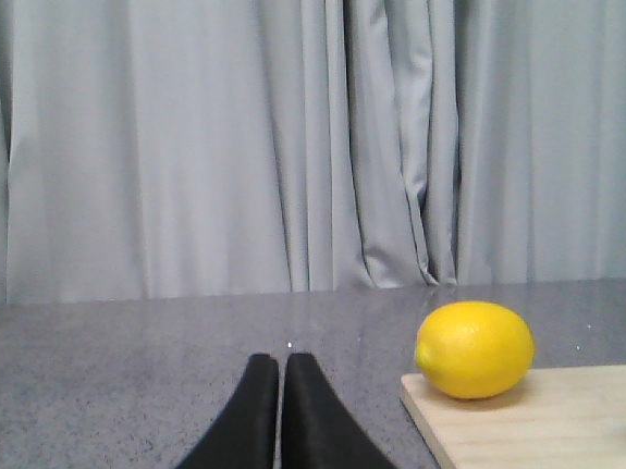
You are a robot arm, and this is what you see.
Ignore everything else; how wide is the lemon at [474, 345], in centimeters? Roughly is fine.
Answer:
8 cm
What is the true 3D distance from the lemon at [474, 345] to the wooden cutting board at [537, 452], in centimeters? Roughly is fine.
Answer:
7 cm
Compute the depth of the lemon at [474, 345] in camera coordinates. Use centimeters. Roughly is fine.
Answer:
35 cm
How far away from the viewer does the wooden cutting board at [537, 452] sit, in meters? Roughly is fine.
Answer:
0.31 m
